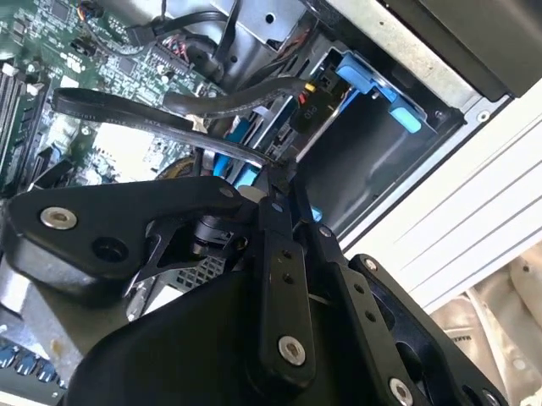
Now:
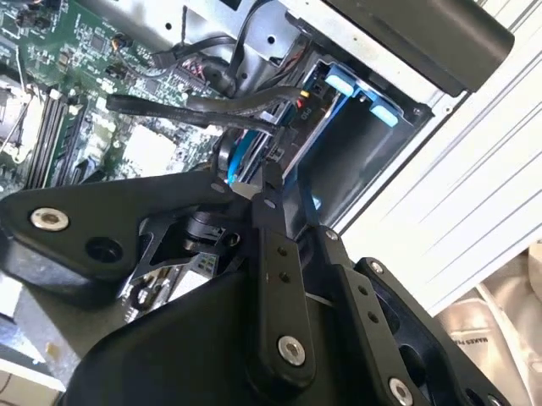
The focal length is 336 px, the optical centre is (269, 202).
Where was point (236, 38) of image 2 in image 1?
[228, 14]
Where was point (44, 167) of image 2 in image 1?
[0, 154]
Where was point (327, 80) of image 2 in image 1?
[339, 72]
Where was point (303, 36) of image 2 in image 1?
[309, 16]
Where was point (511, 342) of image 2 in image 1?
[493, 339]
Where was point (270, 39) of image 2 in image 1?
[268, 17]
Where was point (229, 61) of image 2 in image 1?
[217, 41]
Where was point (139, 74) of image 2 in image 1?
[111, 50]
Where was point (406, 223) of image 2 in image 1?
[401, 225]
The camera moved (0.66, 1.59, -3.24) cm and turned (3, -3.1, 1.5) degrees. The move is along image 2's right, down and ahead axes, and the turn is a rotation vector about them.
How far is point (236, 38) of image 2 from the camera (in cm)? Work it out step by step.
In image 1: (228, 14)
Lens distortion: small
Without the rotation = (228, 14) rotated by (-3, 3.1, -1.5) degrees = (243, 38)
Parallax in x = 243 - 236 = 7 px, too small to triangulate
Depth by eye ≈ 22.7 cm
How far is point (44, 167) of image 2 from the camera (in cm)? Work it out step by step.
In image 1: (0, 154)
Lens distortion: small
Without the rotation = (0, 154) rotated by (-3, 3.1, -1.5) degrees = (29, 180)
Parallax in x = 29 - 44 = -15 px
Pixels from centre = 29 - 269 = -240 px
Depth = (focal length * move right - pixels from centre * move ahead) / parallax = (336 * 0.66 - (-240) * (-3.24)) / (-15) = (221.76 - 777.6) / (-15) = -555.84 / (-15) = 37.1 cm
